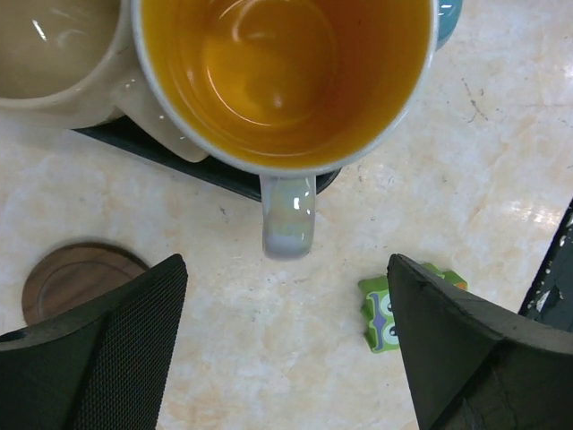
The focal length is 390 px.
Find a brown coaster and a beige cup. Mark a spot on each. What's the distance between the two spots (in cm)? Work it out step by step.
Brown coaster: at (83, 269), depth ≈ 24.2 cm
Beige cup: at (33, 57), depth ≈ 20.2 cm
Difference across the image ≈ 11.7 cm
Depth difference = 24.2 - 20.2 = 4.0 cm
Straight-line distance = √(difference across the image² + depth difference²) = √(11.7² + 4.0²) = 12.4 cm
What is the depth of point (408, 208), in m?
0.257
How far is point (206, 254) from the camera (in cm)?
25.3
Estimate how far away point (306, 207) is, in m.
0.135
